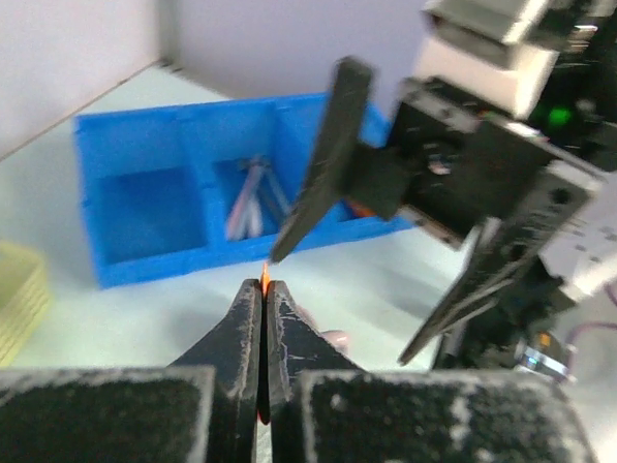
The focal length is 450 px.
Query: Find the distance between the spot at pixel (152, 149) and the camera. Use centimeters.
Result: approximately 66.8 cm
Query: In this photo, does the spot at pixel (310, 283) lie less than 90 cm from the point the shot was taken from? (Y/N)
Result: Y
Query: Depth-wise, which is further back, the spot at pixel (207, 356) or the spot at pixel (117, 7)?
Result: the spot at pixel (117, 7)
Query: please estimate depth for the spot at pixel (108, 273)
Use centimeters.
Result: approximately 51.2 cm
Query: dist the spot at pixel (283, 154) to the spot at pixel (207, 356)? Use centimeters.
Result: approximately 63.0 cm
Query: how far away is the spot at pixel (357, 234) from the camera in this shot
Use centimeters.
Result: approximately 65.8 cm
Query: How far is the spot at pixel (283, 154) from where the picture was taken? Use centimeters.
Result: approximately 69.5 cm
